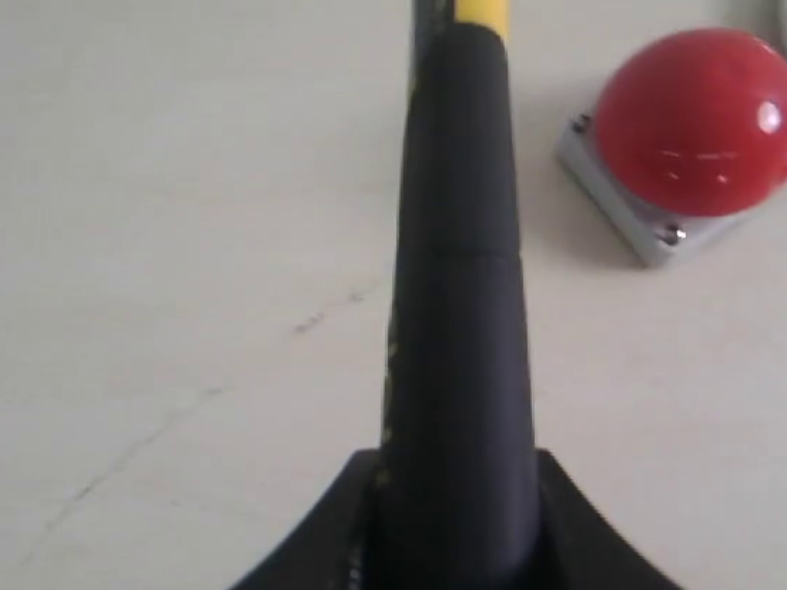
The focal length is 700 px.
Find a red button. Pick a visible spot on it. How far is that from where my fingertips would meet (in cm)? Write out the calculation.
Where the fingertips would meet: pixel (458, 497), depth ≈ 12.0 cm
Red button: pixel (702, 117), depth ≈ 28.7 cm
Ahead = object depth - fingertip depth = 28.7 - 12.0 = 16.7 cm
Right of the fingertips ≈ 10.1 cm
Down from the fingertips ≈ -11.0 cm
Distance = sqrt(ahead^2 + right^2 + down^2) = sqrt(16.7^2 + 10.1^2 + (-11.0)^2) = 22.4 cm
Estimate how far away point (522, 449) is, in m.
0.094
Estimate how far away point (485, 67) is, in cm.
12.7
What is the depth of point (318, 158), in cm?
36.2
